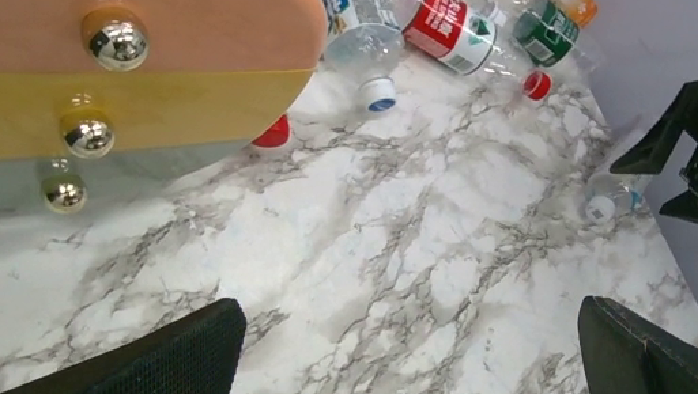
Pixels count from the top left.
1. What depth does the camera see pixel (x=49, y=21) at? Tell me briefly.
23.0 cm, roughly.
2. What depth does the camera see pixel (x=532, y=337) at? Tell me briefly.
57.3 cm, roughly.
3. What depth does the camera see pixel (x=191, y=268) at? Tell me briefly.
43.7 cm, roughly.
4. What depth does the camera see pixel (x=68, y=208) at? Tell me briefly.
35.7 cm, roughly.
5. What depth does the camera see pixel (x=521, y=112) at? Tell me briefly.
69.3 cm, roughly.
